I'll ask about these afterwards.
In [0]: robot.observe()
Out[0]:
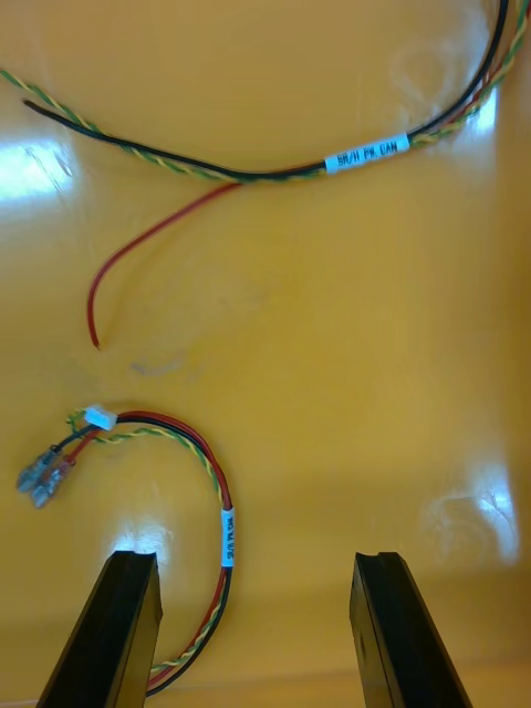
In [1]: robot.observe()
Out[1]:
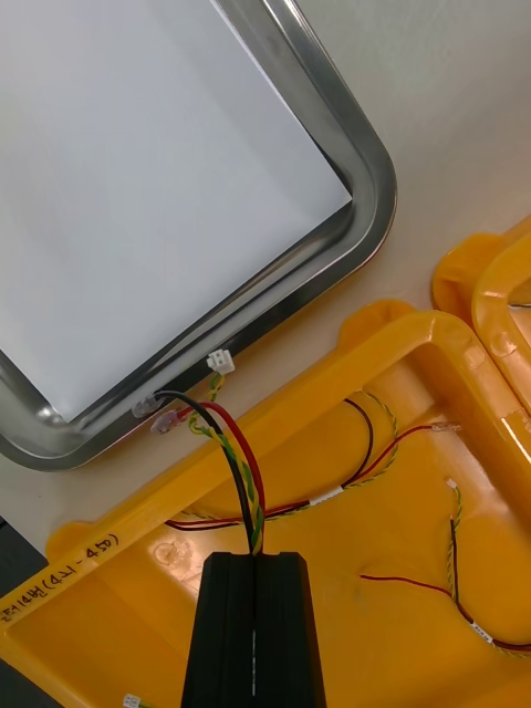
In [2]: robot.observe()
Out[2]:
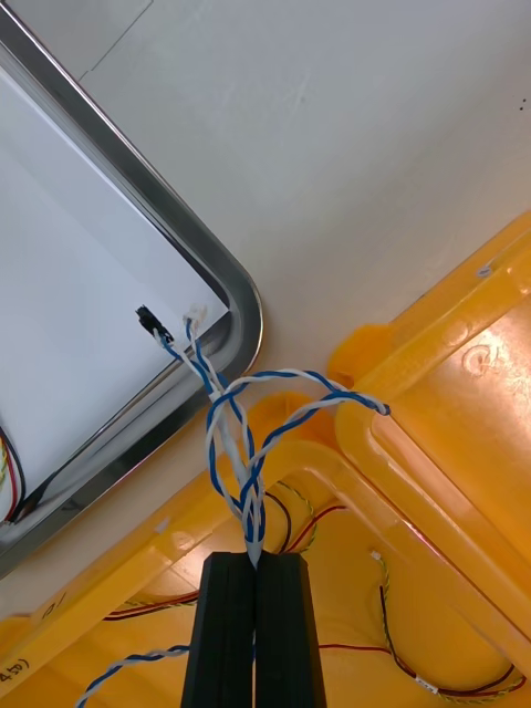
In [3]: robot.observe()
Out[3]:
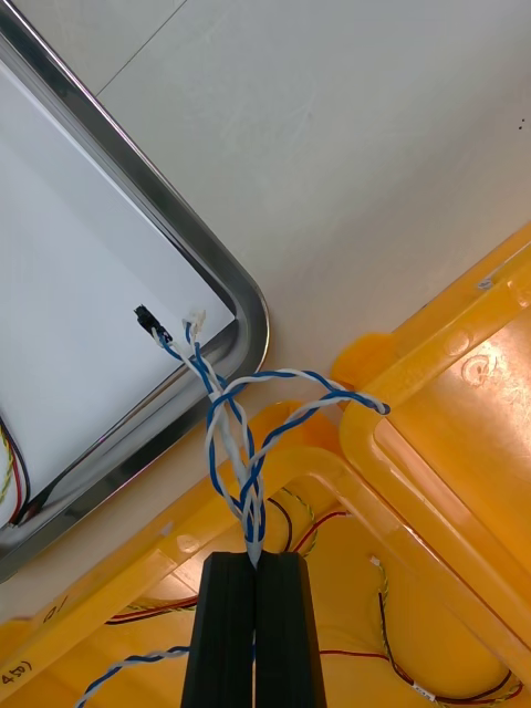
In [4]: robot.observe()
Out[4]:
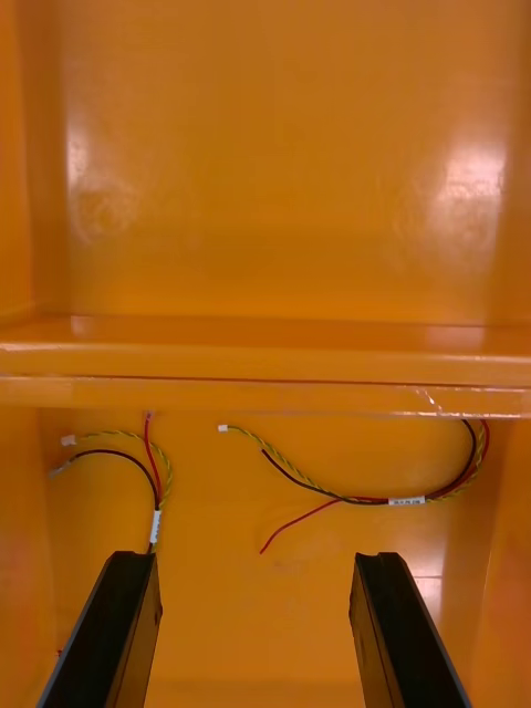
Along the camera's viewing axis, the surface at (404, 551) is 30 cm out.
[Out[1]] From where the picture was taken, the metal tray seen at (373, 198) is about 20 cm away.
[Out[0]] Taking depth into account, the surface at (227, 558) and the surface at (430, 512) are 8 cm apart.
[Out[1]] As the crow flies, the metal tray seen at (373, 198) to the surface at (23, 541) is 34 cm.
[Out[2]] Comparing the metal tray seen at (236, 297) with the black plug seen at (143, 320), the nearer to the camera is the metal tray.
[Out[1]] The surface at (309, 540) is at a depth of 30 cm.
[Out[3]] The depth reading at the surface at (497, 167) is 21 cm.
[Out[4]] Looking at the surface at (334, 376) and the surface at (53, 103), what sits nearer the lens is the surface at (334, 376).
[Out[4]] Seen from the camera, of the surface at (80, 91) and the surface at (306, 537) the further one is the surface at (306, 537).
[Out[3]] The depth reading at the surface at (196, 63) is 20 cm.
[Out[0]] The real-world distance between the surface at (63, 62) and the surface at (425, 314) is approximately 13 cm.
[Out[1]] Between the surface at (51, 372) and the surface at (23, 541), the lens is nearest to the surface at (51, 372).
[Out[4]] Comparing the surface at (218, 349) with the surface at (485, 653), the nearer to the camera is the surface at (218, 349).
